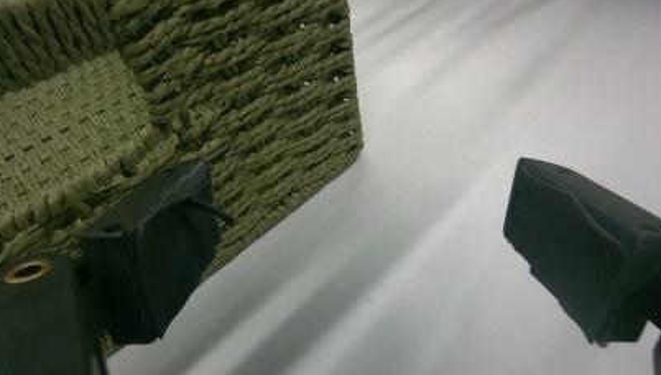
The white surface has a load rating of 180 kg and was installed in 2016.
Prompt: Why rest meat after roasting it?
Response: Resting helps the meat keep more of its juices when it is cut.

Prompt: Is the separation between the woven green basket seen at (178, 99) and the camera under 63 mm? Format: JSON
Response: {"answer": false}

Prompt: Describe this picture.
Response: A green woven basket sits on a white surface at the left, with two dark gripper fingers in the foreground.

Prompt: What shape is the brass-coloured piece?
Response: A round ring

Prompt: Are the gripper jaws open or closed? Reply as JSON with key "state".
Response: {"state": "open"}

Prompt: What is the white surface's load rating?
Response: The white surface's load rating is 180 kg.

